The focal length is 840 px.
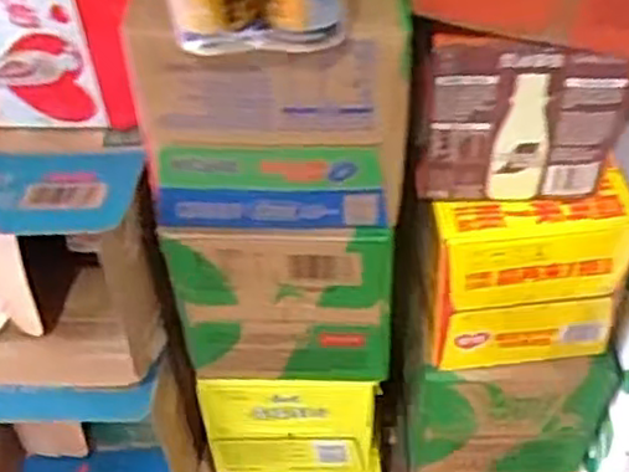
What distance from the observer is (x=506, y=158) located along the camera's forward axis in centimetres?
79.0

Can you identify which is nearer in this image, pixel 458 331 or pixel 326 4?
pixel 326 4

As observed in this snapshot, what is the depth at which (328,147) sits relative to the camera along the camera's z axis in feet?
2.369

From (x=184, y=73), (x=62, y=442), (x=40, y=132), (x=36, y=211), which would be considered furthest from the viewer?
(x=62, y=442)

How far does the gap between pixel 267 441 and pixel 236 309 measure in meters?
0.260

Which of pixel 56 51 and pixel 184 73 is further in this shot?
pixel 56 51

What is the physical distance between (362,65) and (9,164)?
1.179ft

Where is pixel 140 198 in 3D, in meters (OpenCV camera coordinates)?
(-0.160, -0.035, 0.798)

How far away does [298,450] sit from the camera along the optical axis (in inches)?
42.35

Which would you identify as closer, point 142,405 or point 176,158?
point 176,158

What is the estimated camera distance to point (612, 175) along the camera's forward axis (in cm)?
85.7

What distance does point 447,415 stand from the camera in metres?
1.007

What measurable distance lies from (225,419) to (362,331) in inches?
9.50

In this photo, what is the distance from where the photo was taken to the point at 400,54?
673 mm

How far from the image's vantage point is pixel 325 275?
2.732 feet

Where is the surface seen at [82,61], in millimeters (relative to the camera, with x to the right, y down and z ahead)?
(-208, -157, 784)

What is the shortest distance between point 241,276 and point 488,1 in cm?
35.1

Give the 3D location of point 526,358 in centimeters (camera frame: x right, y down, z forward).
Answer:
(24.4, 14.1, 94.9)

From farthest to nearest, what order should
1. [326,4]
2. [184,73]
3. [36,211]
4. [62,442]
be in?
[62,442], [36,211], [184,73], [326,4]

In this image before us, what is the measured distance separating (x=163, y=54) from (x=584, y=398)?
25.88 inches

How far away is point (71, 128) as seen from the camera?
84.5cm

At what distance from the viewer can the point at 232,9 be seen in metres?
0.605

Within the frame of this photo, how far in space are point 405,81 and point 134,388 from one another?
46.2cm
